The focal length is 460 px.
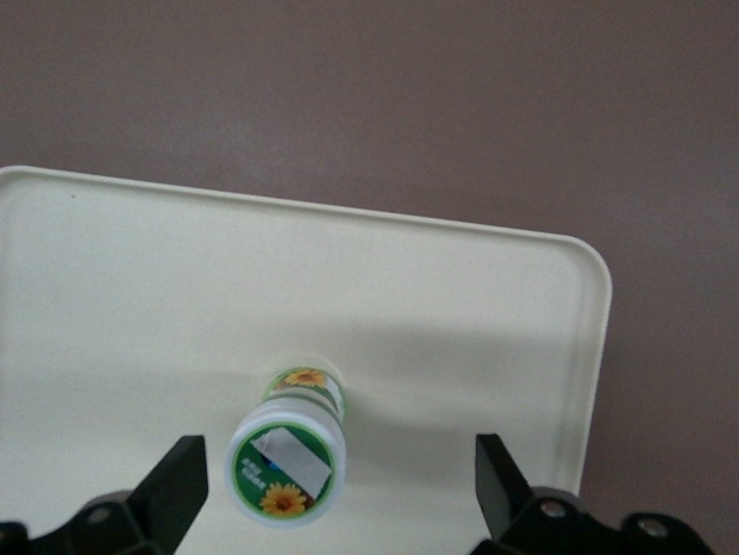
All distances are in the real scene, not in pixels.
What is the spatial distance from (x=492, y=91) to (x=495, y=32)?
3.5 centimetres

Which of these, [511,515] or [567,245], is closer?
[511,515]

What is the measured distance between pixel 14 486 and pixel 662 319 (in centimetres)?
42.6

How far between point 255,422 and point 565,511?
5.53 inches

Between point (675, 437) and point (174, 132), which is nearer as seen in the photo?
point (174, 132)

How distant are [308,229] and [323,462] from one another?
0.14 m

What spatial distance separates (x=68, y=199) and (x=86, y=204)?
0.01 metres

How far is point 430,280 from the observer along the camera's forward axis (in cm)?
28.6

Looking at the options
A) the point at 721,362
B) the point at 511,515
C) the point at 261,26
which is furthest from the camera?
the point at 721,362

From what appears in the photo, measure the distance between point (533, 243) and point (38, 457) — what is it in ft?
1.11

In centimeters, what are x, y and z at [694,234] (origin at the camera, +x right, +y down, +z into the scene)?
(20.8, -2.8, 29.0)

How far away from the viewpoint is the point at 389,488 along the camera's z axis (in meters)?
0.29

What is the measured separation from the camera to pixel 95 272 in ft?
0.92

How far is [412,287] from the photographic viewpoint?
0.940 feet

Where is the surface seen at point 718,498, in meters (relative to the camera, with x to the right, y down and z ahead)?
(0.233, 0.148, 0.302)

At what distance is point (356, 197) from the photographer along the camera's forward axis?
28.3 centimetres

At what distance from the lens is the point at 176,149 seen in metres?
0.28

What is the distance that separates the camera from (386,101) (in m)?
0.28

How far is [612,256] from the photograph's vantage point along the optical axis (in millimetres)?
290

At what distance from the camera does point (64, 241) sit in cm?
27.9

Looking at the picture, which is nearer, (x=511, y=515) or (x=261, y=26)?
(x=511, y=515)

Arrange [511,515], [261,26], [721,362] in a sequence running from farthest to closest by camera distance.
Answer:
[721,362], [261,26], [511,515]

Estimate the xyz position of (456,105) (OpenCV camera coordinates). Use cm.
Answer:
(5.3, -10.6, 28.1)
